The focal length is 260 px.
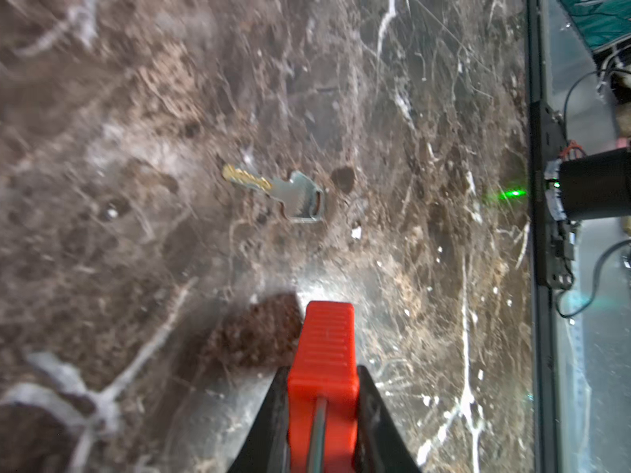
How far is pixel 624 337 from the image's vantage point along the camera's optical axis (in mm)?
406

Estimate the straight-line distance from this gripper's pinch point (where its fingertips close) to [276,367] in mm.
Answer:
35

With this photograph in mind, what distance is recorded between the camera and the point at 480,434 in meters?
0.20

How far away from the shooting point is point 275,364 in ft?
0.41

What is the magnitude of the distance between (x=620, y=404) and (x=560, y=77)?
1.432 ft

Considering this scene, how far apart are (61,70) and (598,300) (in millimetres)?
565

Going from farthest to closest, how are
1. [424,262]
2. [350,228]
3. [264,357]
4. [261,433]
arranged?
[424,262], [350,228], [264,357], [261,433]

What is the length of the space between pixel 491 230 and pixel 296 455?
9.26 inches

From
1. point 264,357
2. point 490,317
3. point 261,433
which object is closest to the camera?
point 261,433

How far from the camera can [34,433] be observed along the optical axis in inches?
3.33

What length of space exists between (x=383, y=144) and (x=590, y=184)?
0.754 feet

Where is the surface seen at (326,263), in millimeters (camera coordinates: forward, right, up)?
(142, 6, -13)

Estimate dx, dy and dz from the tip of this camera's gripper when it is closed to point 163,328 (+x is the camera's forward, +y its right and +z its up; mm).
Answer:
(8, -59, 15)

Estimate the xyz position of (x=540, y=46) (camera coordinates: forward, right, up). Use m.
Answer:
(0.332, 0.295, 0.232)

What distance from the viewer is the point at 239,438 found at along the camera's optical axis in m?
0.11

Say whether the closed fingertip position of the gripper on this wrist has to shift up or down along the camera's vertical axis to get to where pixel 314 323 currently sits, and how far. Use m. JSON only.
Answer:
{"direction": "up", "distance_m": 0.018}

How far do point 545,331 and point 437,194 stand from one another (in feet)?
0.69

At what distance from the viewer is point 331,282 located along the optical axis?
5.62 inches

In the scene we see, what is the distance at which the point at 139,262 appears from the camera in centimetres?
10.0

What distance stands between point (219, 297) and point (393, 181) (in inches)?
4.92

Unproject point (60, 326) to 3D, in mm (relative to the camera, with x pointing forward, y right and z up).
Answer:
(89, -83, -27)

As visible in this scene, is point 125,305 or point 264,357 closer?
point 125,305

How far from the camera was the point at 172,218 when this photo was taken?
10.7 centimetres

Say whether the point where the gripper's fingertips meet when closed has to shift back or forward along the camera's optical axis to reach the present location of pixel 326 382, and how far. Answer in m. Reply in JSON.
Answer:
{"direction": "back", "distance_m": 0.019}

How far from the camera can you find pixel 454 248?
8.00 inches

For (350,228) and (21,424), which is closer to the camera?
(21,424)

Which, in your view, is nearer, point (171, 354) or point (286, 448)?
point (286, 448)
